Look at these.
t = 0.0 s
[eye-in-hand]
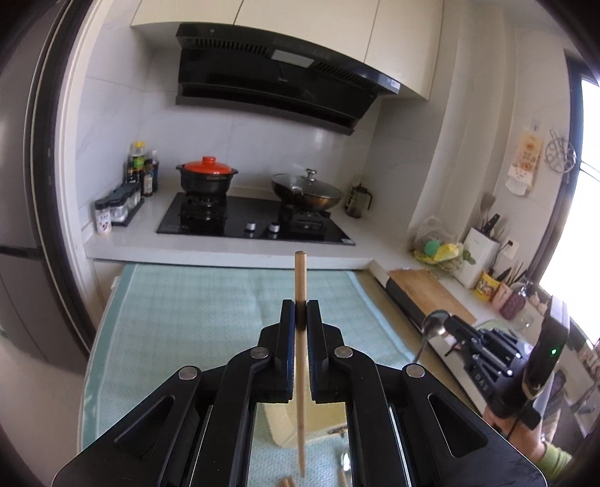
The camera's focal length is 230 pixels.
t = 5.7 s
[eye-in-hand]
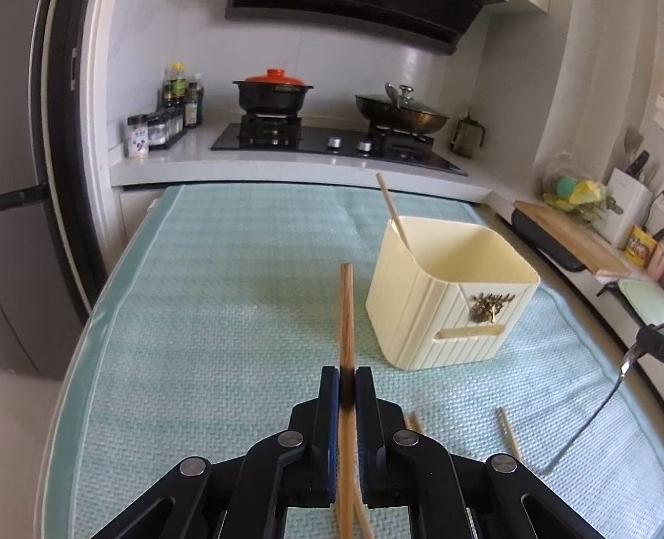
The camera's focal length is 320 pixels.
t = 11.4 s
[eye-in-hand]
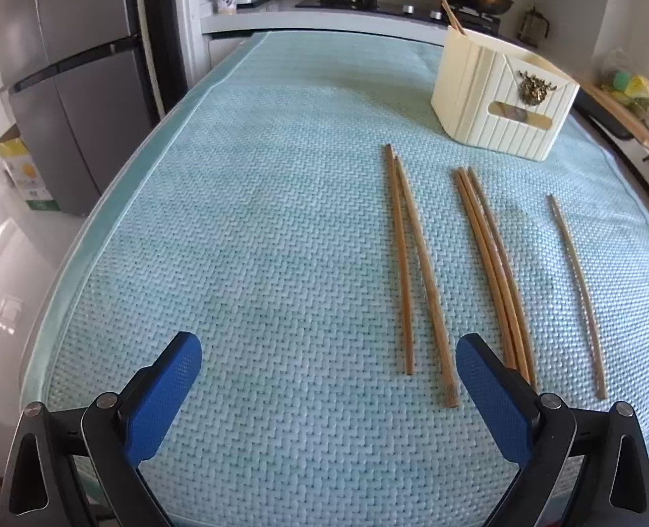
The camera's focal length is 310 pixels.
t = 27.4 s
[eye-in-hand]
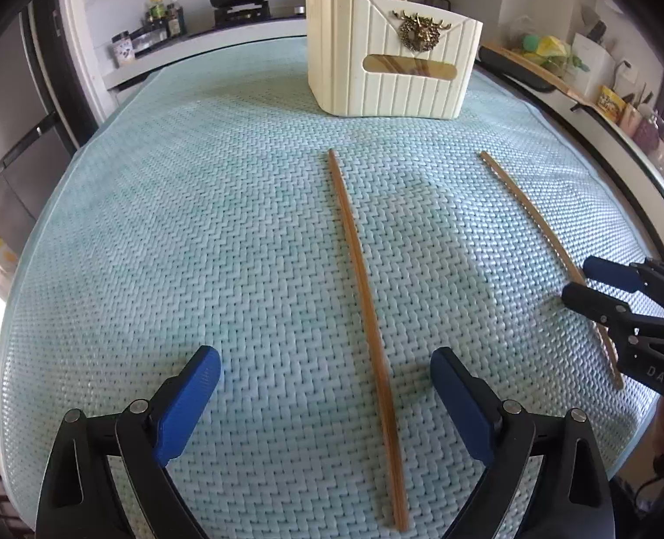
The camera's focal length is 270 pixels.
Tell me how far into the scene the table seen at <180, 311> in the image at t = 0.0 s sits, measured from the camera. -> Estimated at 50.3 centimeters.
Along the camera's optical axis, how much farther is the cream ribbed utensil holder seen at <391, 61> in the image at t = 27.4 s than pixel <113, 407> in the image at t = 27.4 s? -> Close to 9.3 centimeters.
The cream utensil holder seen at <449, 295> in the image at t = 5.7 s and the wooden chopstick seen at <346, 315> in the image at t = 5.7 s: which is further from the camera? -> The cream utensil holder is further.
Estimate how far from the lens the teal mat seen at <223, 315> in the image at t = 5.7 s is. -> Estimated at 36.1 centimeters.
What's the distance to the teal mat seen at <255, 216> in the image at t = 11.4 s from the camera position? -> The camera is 23.5 centimeters from the teal mat seen at <255, 216> in the image at t = 11.4 s.
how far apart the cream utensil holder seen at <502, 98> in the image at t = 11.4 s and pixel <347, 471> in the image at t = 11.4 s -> 36.9 centimeters
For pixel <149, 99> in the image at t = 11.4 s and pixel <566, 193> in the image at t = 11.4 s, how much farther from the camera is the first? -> That's about 44.1 centimeters.
